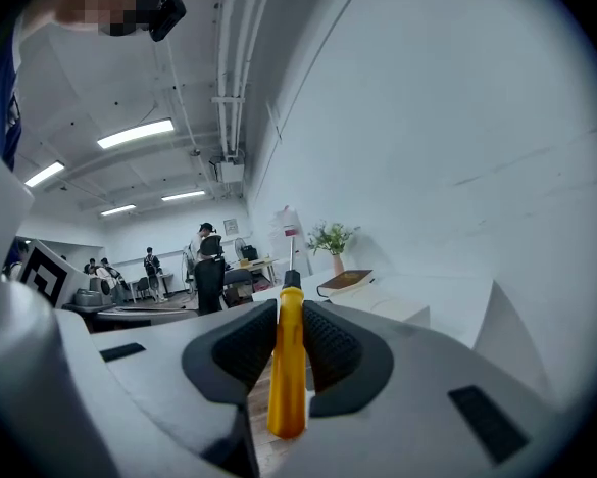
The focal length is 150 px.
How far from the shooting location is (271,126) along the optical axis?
159.2cm

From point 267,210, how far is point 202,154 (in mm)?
2197

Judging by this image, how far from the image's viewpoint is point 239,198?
5218mm

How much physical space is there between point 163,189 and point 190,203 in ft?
3.68

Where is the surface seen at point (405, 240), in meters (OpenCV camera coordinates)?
(0.451, 0.011, 0.585)

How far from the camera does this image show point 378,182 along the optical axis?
0.64 metres

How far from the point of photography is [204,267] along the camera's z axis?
120.3 cm

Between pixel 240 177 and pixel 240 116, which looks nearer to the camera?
pixel 240 116

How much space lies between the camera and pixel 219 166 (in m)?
2.91

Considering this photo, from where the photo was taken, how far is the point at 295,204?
4.990 feet

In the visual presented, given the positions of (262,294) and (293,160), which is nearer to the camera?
(262,294)

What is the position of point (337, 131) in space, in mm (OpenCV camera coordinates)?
(227, -608, 757)

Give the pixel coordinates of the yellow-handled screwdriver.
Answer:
(288,379)

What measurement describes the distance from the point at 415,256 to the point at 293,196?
3.969 ft

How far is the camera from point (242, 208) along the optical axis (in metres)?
5.25

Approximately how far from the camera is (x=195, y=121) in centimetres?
216.7

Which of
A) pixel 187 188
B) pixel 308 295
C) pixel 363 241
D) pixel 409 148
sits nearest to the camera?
pixel 409 148

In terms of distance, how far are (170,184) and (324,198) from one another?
15.860 ft
